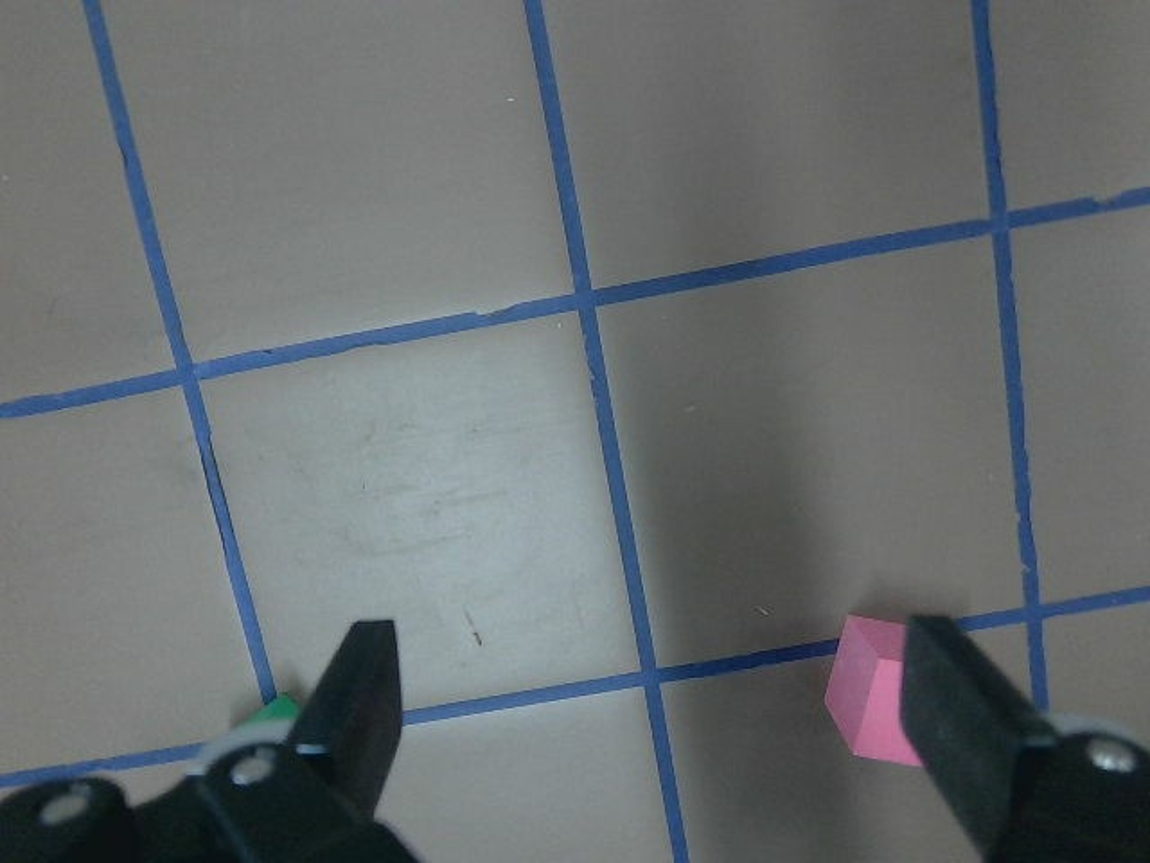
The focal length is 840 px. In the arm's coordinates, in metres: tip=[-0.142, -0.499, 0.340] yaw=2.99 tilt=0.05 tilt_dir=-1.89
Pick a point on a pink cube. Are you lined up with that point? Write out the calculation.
Pink cube: at (865, 687)
Spot straight below the gripper: (617, 405)
Gap right in the image ≈ 0.134 m
Gap up in the image ≈ -0.151 m
Image right, in the arm's axes = (cos(yaw), sin(yaw)) = (cos(2.99), sin(2.99)) = (-0.989, 0.151)
Image up, in the arm's axes = (-sin(yaw), cos(yaw)) = (-0.151, -0.989)
Move = gap right × image right + gap up × image up = 0.134 × (-0.989, 0.151) + (-0.151) × (-0.151, -0.989) = (-0.110, 0.170) m
New position = tip + move = (-0.142, -0.499) + (-0.110, 0.170) = (-0.252, -0.329) m
Length of the move = √((-0.110)² + 0.170²) = 0.202 m
Lined up (within 0.02 m)? 0.202 ≥ 0.02, so no
